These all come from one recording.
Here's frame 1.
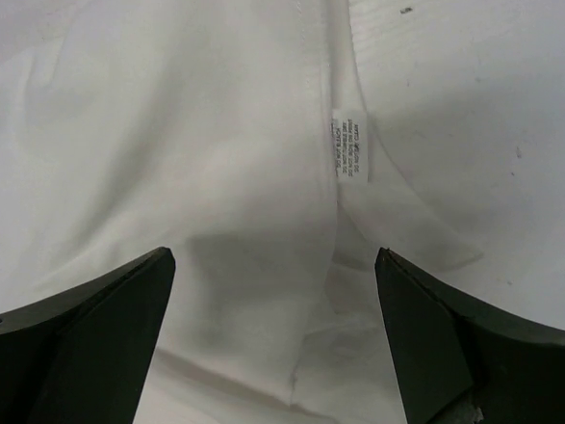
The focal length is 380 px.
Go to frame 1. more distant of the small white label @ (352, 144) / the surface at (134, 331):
the small white label @ (352, 144)
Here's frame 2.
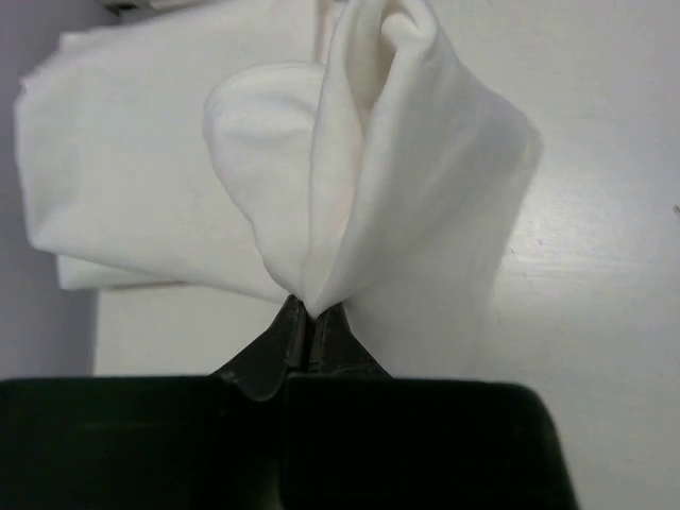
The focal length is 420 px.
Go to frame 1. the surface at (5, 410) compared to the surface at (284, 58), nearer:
the surface at (5, 410)
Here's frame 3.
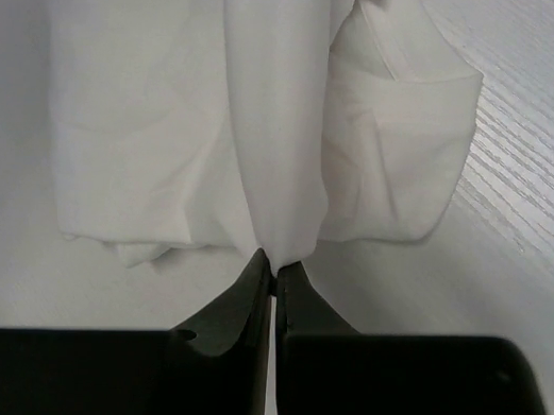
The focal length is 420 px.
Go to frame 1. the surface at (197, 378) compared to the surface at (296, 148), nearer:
the surface at (296, 148)
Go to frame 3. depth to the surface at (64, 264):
29.7 centimeters
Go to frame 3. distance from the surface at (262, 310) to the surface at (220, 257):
16.0 centimeters
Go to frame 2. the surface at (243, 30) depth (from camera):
29.3 centimeters
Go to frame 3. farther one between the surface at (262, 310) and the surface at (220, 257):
the surface at (220, 257)
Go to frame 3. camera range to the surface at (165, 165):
22.4 centimeters
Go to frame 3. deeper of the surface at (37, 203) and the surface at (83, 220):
the surface at (37, 203)
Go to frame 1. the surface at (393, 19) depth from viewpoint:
14.4 centimeters
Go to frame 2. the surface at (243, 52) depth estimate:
29.4 centimeters
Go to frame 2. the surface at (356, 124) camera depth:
13.6 centimeters
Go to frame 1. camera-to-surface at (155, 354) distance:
18.9 centimeters
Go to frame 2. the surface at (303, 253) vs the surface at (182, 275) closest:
the surface at (303, 253)
